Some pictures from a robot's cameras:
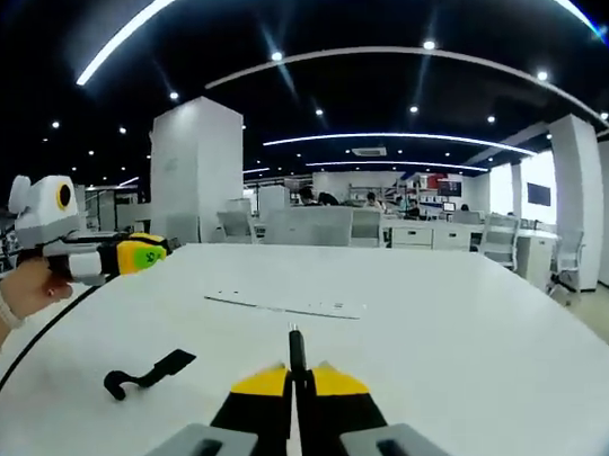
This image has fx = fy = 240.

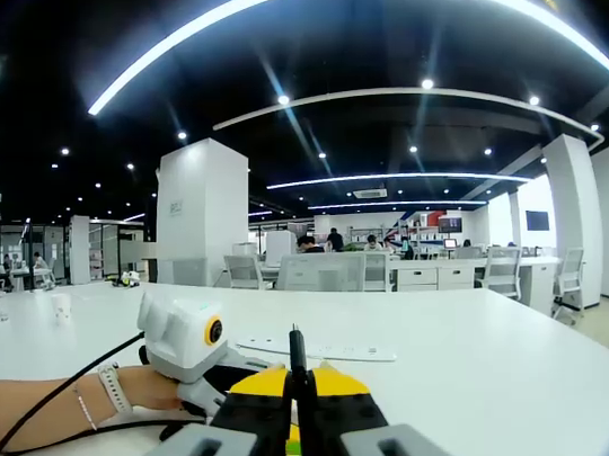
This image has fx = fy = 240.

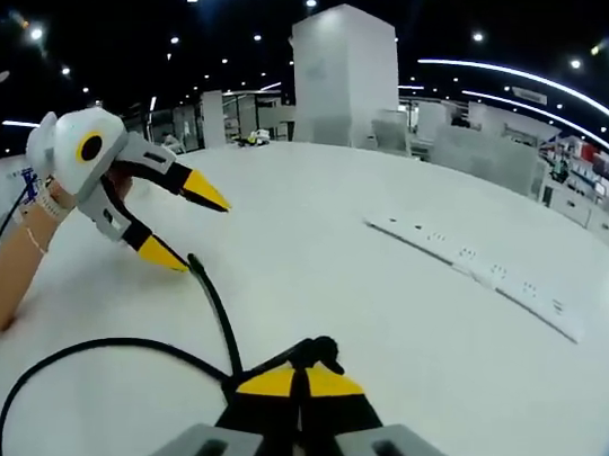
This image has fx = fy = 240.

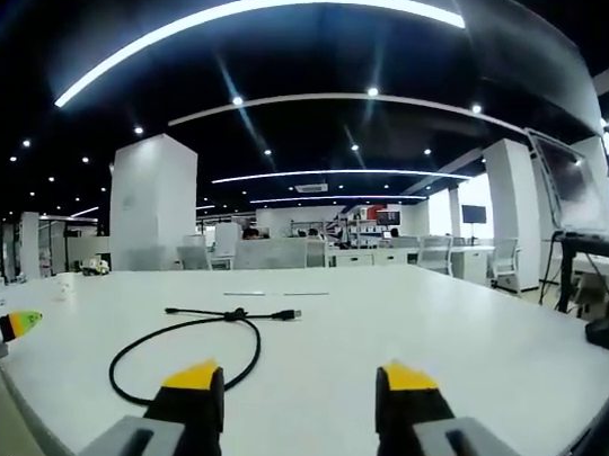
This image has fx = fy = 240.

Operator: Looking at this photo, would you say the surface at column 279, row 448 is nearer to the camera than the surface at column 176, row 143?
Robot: Yes
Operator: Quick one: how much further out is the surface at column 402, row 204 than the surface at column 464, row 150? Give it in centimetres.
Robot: 176.3
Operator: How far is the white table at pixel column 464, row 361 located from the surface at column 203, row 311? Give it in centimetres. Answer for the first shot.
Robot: 38.1
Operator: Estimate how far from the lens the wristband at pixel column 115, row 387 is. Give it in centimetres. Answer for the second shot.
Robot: 12.8
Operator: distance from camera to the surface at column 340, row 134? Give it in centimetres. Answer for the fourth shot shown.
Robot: 407.8
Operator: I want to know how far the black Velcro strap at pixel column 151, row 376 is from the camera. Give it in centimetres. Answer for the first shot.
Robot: 16.6
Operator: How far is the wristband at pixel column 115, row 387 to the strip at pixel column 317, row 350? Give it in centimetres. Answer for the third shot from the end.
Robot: 32.6
